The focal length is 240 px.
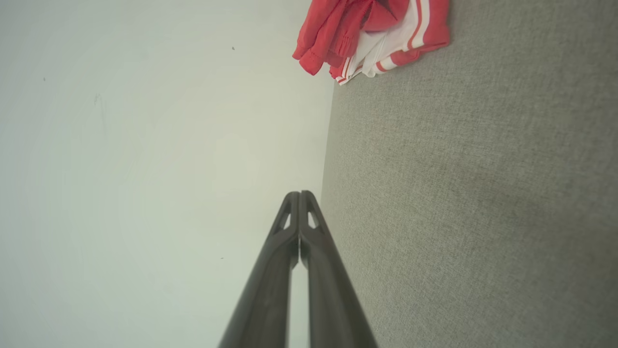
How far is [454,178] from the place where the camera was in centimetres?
13.9

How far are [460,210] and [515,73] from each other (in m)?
0.07

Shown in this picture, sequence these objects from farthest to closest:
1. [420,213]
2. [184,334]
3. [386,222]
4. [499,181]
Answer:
[184,334], [386,222], [420,213], [499,181]

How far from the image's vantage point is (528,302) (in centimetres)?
10.1

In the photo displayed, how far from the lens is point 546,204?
0.10 meters

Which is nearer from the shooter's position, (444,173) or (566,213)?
(566,213)

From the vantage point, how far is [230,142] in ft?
1.81

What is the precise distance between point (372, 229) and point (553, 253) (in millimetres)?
138

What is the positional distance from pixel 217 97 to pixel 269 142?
147mm

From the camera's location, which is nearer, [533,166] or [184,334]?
[533,166]

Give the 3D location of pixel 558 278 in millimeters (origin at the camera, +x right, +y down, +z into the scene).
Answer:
(102, 43, 91)

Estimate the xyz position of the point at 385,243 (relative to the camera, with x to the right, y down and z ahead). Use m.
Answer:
(0.066, 0.059, 0.203)

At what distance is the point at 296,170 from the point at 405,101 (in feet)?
1.45

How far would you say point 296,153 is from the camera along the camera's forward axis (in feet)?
1.92

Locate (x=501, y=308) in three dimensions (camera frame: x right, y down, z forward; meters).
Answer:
(0.096, 0.066, 0.113)

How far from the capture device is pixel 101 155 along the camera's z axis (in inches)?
20.29

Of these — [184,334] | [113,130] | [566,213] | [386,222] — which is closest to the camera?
[566,213]

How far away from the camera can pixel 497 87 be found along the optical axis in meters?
0.11

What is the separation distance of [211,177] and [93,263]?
41.2 centimetres

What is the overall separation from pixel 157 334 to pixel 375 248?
0.89 metres

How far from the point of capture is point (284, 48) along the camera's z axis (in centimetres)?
49.4

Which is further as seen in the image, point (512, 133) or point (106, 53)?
point (106, 53)

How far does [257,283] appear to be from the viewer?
0.205ft
